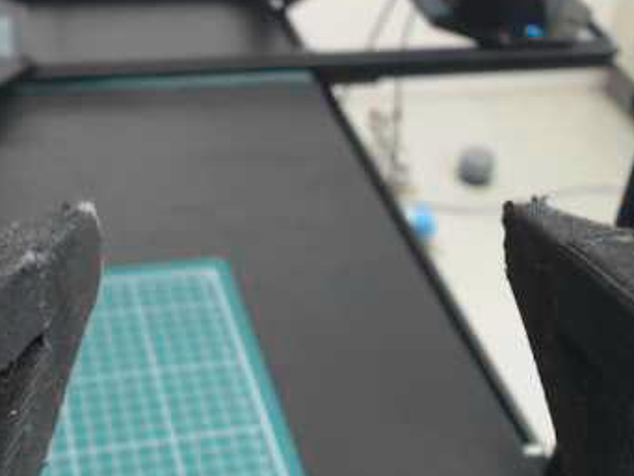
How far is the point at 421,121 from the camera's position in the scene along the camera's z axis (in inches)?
100.56

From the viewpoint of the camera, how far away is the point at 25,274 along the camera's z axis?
0.135m

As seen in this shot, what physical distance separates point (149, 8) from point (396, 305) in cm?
41.2

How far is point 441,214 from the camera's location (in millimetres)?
2284

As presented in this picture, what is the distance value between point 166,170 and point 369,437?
268mm

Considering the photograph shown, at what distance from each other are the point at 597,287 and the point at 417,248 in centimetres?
65.0

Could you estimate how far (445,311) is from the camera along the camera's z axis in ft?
2.377

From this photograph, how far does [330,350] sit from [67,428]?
0.157 m

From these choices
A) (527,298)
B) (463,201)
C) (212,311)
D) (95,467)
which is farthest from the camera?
(463,201)

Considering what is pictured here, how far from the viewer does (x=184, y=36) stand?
96.7 centimetres

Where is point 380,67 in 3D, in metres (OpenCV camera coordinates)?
(0.051, -0.138, 0.953)

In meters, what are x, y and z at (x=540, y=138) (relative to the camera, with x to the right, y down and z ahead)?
(0.486, -0.216, 2.563)

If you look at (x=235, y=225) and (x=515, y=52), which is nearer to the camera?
(x=235, y=225)

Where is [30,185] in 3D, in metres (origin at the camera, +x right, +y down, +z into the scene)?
(-0.188, -0.035, 0.777)

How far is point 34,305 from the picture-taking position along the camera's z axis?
13.8 centimetres

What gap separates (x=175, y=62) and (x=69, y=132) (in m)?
0.116

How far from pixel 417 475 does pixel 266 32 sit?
489 millimetres

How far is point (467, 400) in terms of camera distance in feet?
2.179

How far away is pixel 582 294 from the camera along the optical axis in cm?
12.8

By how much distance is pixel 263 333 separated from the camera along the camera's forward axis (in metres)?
0.686

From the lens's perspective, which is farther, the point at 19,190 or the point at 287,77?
the point at 287,77

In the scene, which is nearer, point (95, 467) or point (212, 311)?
point (95, 467)

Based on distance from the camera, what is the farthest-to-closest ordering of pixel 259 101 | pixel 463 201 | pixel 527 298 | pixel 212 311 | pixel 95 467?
pixel 463 201 → pixel 259 101 → pixel 212 311 → pixel 95 467 → pixel 527 298
